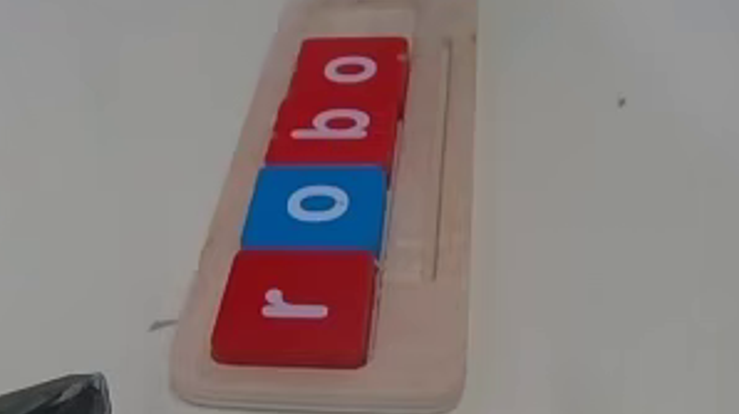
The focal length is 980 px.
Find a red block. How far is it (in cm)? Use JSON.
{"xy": [293, 308], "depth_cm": 20.1}
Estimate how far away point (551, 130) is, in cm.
25.5
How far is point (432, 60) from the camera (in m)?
0.28
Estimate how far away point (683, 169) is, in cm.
23.9
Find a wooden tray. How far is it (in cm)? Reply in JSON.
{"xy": [415, 373], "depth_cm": 19.3}
